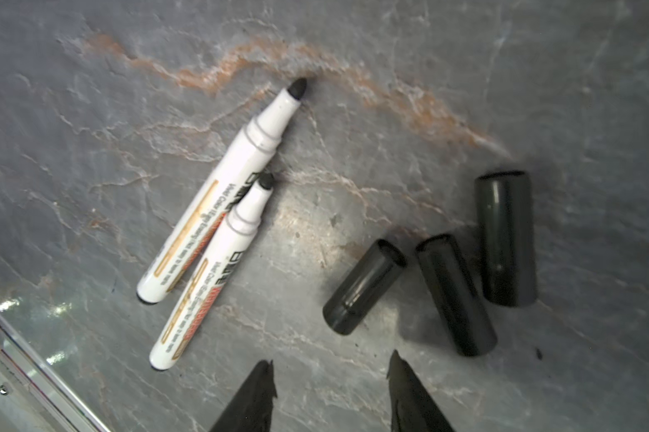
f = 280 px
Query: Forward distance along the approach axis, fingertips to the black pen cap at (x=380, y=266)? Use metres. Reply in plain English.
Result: Estimated 0.012 m.
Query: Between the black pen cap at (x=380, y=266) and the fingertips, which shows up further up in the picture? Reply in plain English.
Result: In the picture, the black pen cap at (x=380, y=266) appears further up.
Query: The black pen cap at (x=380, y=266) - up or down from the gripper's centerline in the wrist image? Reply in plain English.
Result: Up, in the image.
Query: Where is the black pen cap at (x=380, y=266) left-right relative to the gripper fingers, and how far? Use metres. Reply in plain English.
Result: I'd say 0.017 m right.
